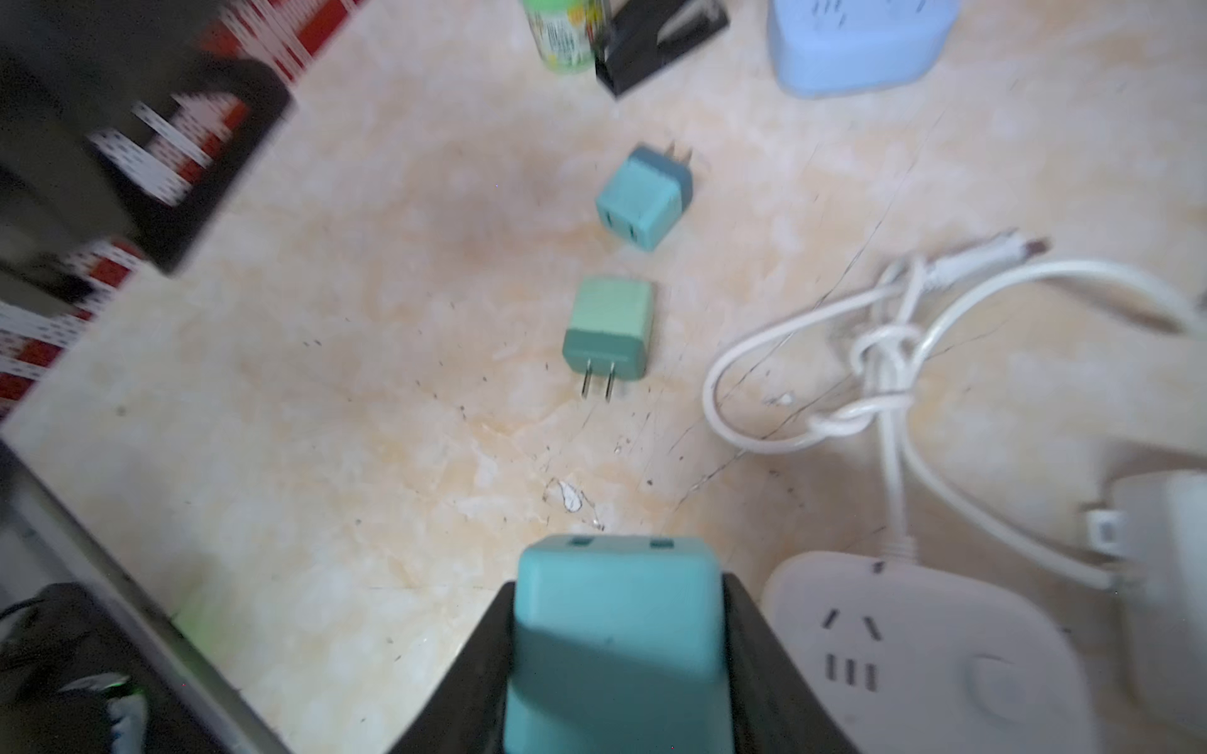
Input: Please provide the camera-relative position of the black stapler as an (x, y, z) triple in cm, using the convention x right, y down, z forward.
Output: (3.0, -21.4, 28.5)
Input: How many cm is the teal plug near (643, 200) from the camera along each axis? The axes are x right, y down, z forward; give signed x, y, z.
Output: (1.8, -8.9, 24.0)
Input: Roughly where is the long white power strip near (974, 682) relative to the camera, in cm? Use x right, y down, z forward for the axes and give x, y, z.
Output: (12.0, 9.8, 14.0)
